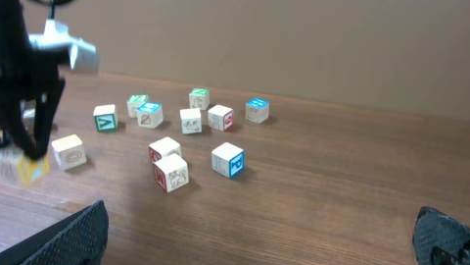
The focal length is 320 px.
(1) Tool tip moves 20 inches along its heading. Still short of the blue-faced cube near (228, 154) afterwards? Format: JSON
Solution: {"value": false}
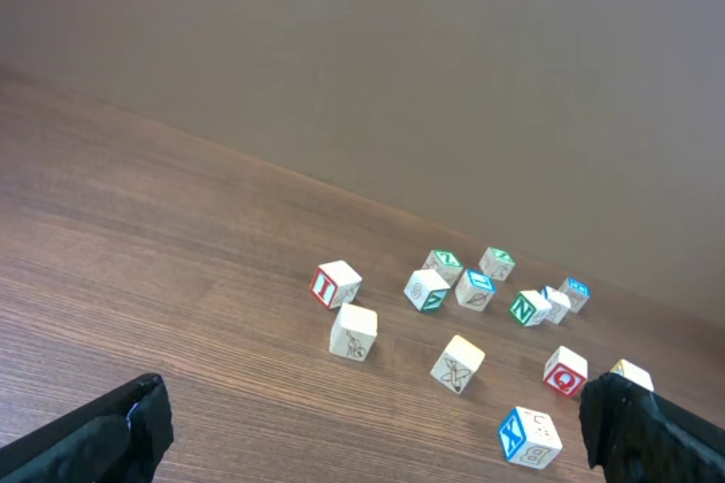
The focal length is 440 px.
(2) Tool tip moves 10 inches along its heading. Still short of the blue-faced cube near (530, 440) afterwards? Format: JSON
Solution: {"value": false}
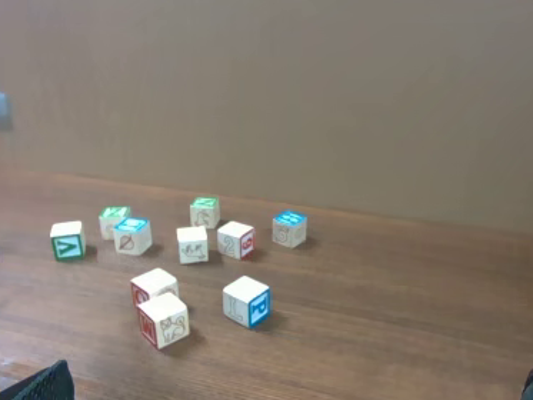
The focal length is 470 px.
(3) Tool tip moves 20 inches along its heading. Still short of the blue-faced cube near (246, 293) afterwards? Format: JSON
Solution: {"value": false}
